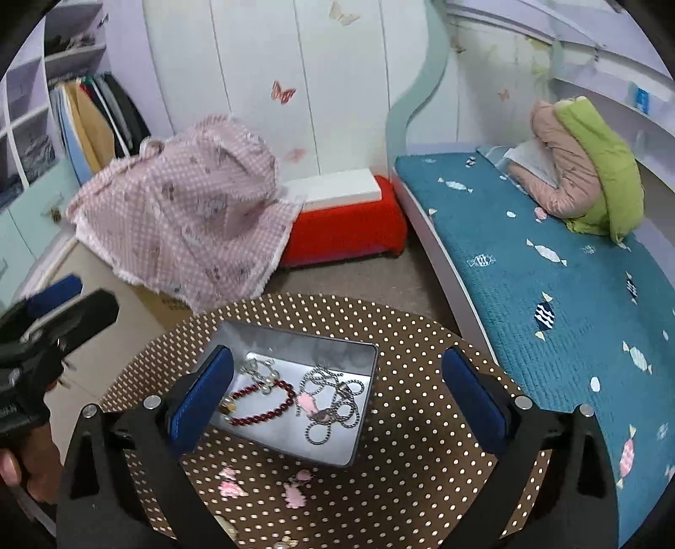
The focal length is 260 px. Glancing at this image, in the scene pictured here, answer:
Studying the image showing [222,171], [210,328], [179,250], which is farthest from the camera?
[222,171]

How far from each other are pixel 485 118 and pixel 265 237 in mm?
1371

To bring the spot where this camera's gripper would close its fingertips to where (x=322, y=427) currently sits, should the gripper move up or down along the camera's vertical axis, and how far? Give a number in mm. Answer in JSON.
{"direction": "down", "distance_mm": 99}

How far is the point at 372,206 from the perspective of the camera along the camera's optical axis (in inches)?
44.60

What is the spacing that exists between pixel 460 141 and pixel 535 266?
36.90 inches

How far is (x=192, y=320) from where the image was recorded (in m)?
0.317

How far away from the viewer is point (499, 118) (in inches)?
43.32

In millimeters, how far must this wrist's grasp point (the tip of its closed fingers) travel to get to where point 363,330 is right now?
150

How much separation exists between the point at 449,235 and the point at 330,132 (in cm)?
82.5

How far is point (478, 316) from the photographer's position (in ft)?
1.971

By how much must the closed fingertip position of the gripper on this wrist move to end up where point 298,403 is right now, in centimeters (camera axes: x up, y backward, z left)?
(-8.4, -9.1, 3.8)

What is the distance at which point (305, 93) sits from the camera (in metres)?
1.037

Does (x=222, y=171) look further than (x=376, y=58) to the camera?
No

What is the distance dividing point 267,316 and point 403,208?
1.064 metres

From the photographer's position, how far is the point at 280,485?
167 mm

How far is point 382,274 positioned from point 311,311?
103.3 centimetres

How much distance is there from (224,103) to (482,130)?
1416 mm

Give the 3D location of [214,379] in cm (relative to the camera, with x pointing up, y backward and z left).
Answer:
(-4.2, -9.0, 4.9)

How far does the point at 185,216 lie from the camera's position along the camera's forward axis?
68.6 centimetres

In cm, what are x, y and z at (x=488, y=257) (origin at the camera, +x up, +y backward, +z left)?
(5.2, -70.3, -46.2)

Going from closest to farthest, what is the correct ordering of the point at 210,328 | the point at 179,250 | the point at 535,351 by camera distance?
the point at 210,328 < the point at 535,351 < the point at 179,250

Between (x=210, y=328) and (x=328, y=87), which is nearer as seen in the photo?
(x=210, y=328)

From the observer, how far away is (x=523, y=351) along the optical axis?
47.7 centimetres

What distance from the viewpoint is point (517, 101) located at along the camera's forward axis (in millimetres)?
1004

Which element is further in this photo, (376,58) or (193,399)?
(376,58)

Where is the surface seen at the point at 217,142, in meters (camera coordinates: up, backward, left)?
(0.517, -0.849, 0.471)

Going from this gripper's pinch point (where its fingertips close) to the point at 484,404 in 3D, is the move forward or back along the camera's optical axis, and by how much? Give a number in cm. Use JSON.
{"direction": "back", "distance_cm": 5.9}
